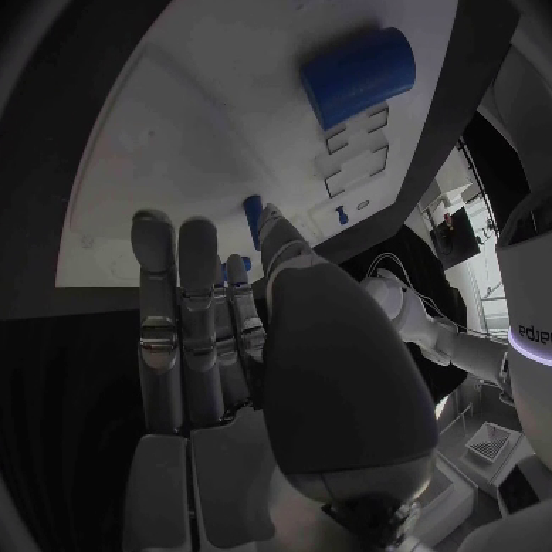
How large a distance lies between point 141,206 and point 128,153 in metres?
0.039

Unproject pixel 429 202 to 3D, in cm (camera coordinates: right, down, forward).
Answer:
(128.8, -53.2, 127.5)

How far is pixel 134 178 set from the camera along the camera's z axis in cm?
9.2

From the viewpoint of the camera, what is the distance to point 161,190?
112 mm

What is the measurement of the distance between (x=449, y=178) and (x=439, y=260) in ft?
1.911

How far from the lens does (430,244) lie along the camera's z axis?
1408 mm

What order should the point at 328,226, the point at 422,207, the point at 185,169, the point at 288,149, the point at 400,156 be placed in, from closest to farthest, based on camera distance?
the point at 185,169
the point at 288,149
the point at 400,156
the point at 328,226
the point at 422,207

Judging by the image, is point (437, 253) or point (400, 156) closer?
point (400, 156)

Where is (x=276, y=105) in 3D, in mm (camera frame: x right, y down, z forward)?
(-1, -87, 105)

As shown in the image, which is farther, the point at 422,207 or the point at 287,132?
the point at 422,207

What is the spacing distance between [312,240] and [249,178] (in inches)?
8.91

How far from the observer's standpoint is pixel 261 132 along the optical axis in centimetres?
12.0

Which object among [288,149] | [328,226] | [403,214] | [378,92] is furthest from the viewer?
[403,214]

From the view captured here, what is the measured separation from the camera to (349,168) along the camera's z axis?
16.1cm

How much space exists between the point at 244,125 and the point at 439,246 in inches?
79.40

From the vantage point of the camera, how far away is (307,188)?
0.198 meters

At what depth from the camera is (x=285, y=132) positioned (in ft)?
0.416

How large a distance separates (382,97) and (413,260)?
5.406 ft

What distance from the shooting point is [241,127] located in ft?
0.360

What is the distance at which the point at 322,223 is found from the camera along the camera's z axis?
29.6 centimetres

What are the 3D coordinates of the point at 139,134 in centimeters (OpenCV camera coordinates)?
(-6.9, -5.8, 7.4)

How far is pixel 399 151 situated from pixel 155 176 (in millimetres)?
245

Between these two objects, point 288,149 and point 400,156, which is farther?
point 400,156
